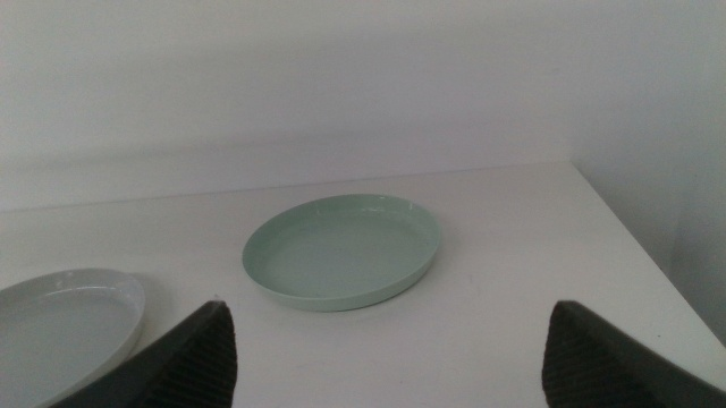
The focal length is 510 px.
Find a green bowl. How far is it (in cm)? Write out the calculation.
Location: (343, 249)
Endpoints: (246, 272), (440, 233)
Size in pixels = sqrt((440 - 246)^2 + (272 - 233)^2) = 198 px
Physical size: about 17.9 cm
Depth = focal length * physical size / size in pixels = 510 * 17.9 / 198 = 46.1 cm
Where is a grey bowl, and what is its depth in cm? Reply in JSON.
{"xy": [62, 323], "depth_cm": 43.5}
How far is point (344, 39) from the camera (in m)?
0.567
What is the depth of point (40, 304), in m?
0.466
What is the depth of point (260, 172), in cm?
64.2
